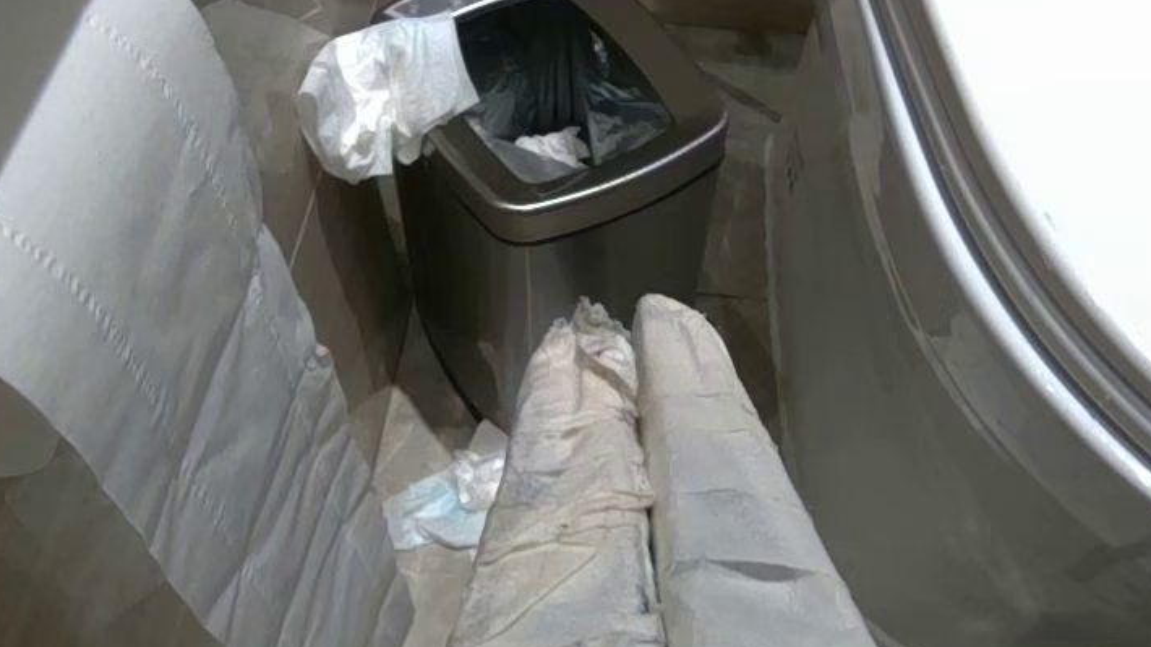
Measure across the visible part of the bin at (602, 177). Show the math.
Real size ≈ 21.2 cm
Endpoints: (401, 208), (720, 159)
Size in the image = sqrt((720 - 401)^2 + (208 - 159)^2) = 323 px
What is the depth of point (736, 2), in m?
1.112
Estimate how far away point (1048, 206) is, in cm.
38.7
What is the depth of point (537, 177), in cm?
67.2
